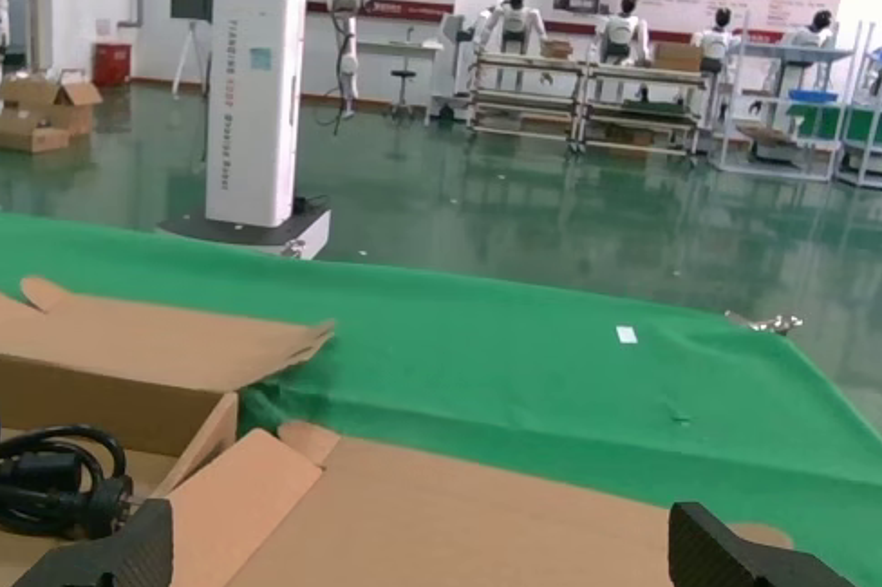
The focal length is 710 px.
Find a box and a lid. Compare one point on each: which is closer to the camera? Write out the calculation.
Box: at (675, 56), depth ≈ 575.1 cm
Lid: at (140, 342), depth ≈ 56.2 cm
Comparison: 56.2 < 575.1
Answer: lid
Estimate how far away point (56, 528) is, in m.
0.382
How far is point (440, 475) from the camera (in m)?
0.454
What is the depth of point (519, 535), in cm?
40.0
